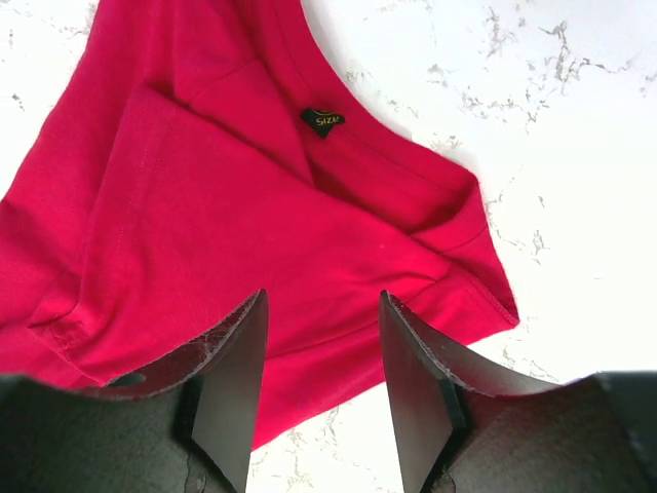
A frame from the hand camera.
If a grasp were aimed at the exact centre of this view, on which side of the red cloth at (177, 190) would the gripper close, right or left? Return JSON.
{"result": "right"}

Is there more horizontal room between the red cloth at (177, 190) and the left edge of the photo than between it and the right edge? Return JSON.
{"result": "no"}

